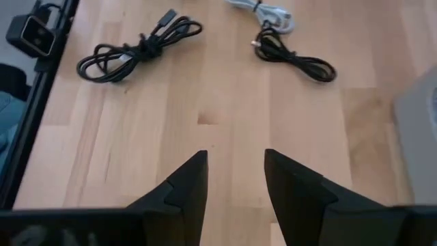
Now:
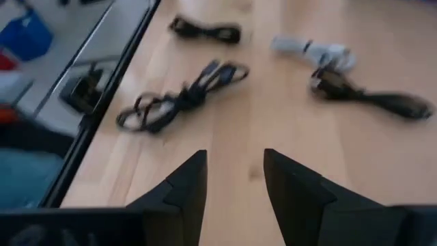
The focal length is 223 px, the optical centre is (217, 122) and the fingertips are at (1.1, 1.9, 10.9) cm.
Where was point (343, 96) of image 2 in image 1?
[277, 58]
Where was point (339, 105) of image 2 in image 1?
[273, 65]
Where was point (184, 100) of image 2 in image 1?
[142, 53]
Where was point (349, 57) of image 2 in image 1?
[290, 22]
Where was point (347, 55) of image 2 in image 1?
[288, 20]
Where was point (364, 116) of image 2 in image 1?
[291, 75]
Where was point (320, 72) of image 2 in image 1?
[263, 34]
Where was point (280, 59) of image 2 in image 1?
[233, 12]
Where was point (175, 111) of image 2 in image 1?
[134, 62]
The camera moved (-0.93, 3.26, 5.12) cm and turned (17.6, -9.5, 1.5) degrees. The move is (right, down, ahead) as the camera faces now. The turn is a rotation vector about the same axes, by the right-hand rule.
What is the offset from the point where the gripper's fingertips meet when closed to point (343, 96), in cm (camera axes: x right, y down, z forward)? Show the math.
Same point in image 1: (277, 58)
Lens distortion: small
Corrected for the turn = (277, 58) rotated by (-17.6, 9.5, -1.5) degrees = (315, 125)
Parallax in y = 125 - 96 = 29 px
Pixels from centre = 125 - 122 = 3 px
Depth = (focal length · move down - pixels from centre · move ahead) / parallax = (223 · 3.26 - 3 · 5.12) / 29 = (726.98 - 15.36) / 29 = 711.62 / 29 = 24.5 cm
Right of the camera ≈ 13.9 cm
Down from the camera ≈ -3.0 cm
Offset = (right, down, depth) - fingertips = (13.9, -3.0, 24.5) - (1.1, 1.9, 10.9) = (12.8, -4.9, 13.6) cm
Is that point where the fingertips would close? no
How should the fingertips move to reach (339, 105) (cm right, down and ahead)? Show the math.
Same point in image 1: (273, 65)
Lens distortion: small
Corrected for the turn = (273, 65) rotated by (-17.6, 9.5, -1.5) degrees = (311, 132)
Parallax in x = 311 - 339 = -28 px
Pixels from centre = 311 - 217 = 94 px
Depth = (focal length · move right - pixels from centre · move ahead) / parallax = (223 · (-0.93) - 94 · 5.12) / (-28) = (-207.39 - 481.28) / (-28) = -688.67 / (-28) = 24.6 cm
Right of the camera = (x - centre x) · depth / focal length = (339 - 217) · 24.6 / 223 = 13.5 cm
Down from the camera = (y - centre y) · depth / focal length = (105 - 122) · 24.6 / 223 = -1.9 cm
Offset = (right, down, depth) - fingertips = (13.5, -1.9, 24.6) - (1.1, 1.9, 10.9) = (12.4, -3.8, 13.7) cm
Is that point where the fingertips would close? no
